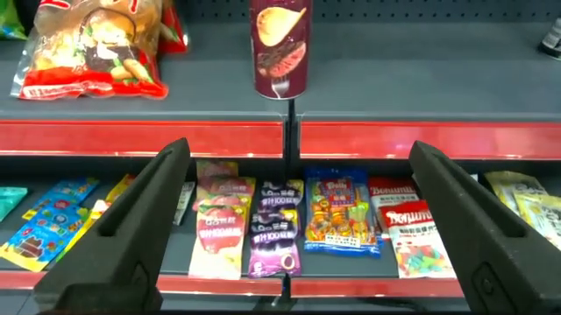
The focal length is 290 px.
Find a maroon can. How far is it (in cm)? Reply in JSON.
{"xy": [280, 48], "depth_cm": 29.3}
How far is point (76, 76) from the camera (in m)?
0.338
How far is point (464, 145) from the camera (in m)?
0.306
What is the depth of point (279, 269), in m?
0.596
